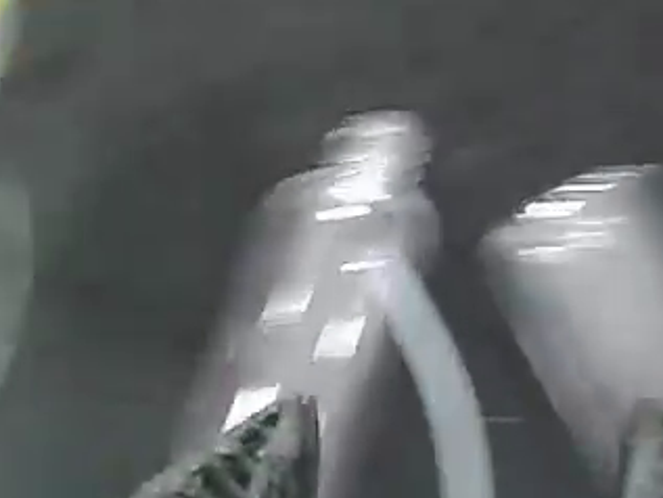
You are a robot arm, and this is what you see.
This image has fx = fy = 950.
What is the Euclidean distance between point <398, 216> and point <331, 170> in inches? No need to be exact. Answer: about 1 inch
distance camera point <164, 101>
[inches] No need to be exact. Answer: about 11 inches
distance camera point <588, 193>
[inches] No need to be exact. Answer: about 9 inches
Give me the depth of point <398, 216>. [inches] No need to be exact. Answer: about 10 inches
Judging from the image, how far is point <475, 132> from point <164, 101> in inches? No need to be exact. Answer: about 3 inches
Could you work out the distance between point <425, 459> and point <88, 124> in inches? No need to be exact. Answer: about 5 inches
